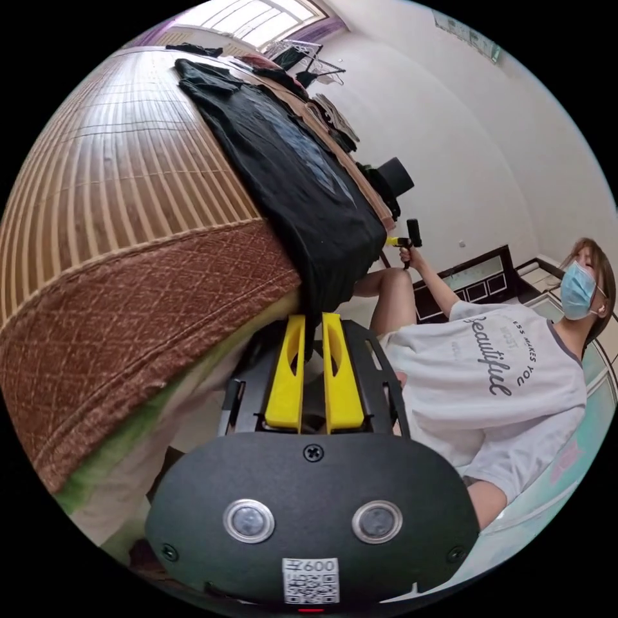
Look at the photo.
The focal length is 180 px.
From the lens, pixel (426, 253) is about three hundred fourteen centimetres away.
Pixel (342, 187) has a depth from the camera of forty-five centimetres.
From the viewpoint, pixel (360, 154) is farther than pixel (218, 286) by approximately two hundred forty-one centimetres.
Looking through the camera, pixel (222, 193) is about thirteen centimetres away.
Relative to the camera, pixel (321, 213) sits at a depth of twenty-six centimetres.
Along the camera's viewing axis, pixel (411, 201) is two hundred seventy-two centimetres out.
